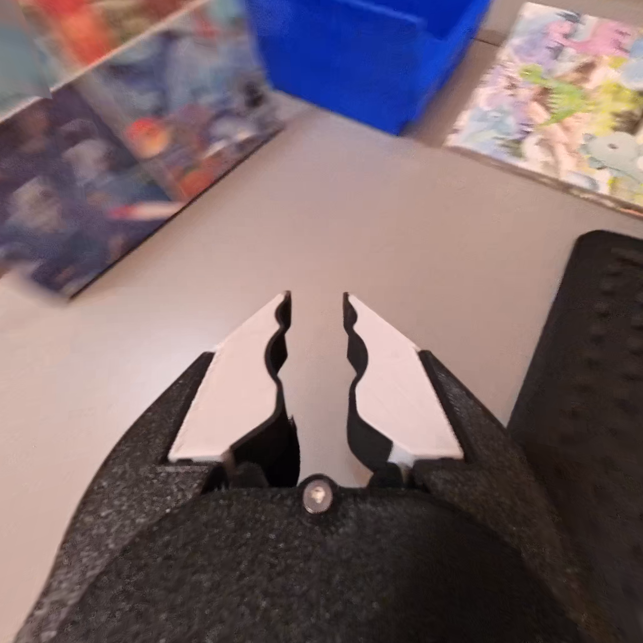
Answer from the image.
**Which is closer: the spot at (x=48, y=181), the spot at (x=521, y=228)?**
spot at (x=48, y=181)

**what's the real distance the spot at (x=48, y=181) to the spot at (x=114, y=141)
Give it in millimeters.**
57

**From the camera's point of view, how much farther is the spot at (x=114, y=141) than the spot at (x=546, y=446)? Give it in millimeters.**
34

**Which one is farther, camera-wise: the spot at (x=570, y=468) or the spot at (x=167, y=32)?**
spot at (x=167, y=32)

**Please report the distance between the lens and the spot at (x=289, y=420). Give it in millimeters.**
212

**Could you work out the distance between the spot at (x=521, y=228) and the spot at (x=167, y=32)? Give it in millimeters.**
347

